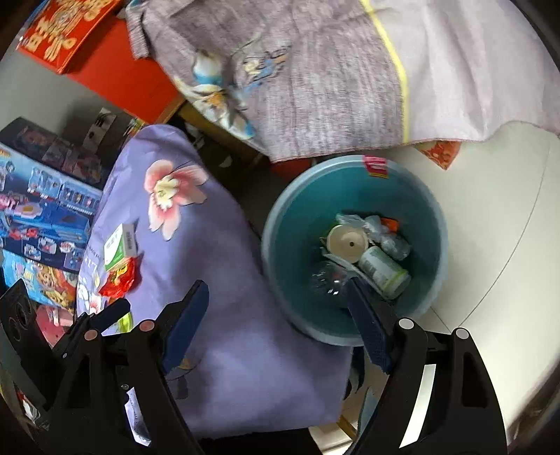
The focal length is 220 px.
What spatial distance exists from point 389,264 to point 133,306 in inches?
18.36

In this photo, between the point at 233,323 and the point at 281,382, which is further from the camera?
the point at 233,323

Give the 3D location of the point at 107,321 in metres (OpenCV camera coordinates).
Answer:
(-0.175, 0.099, 0.153)

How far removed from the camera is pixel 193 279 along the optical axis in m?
0.247

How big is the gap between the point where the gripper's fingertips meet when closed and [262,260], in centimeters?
15.1

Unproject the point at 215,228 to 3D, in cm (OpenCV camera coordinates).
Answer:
(-7.9, 0.3, 26.9)

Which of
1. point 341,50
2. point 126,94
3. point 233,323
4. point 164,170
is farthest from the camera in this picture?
point 126,94

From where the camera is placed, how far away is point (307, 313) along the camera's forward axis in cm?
25.8

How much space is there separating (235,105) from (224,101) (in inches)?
1.71

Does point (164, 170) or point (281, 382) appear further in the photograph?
point (164, 170)

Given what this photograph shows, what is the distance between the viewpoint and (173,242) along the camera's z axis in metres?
0.287

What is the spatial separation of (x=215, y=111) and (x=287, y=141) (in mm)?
254

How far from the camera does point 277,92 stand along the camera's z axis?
30.0 centimetres

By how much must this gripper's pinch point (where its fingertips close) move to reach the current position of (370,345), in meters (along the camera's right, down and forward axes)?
(0.039, 0.015, -0.053)

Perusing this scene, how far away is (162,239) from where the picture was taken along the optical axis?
1.002 ft

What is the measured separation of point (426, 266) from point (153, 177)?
44.5 cm

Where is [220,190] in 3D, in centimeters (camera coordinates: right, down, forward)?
(-9.4, -5.8, 34.4)

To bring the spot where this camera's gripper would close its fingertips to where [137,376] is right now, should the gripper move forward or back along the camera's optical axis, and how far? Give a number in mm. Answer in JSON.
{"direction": "back", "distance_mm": 86}

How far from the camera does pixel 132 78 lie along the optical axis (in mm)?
373

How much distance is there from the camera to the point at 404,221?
303 mm

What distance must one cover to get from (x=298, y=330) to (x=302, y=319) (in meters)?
0.016

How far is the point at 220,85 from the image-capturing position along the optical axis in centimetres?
39.1

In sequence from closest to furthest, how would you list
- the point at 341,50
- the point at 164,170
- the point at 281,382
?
the point at 281,382
the point at 341,50
the point at 164,170

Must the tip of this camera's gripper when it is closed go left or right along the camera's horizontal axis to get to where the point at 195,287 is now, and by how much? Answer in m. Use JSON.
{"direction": "left", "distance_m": 0.043}

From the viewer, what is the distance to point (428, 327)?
1.503 ft

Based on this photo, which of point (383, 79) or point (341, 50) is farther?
point (341, 50)

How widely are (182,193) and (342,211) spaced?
271mm
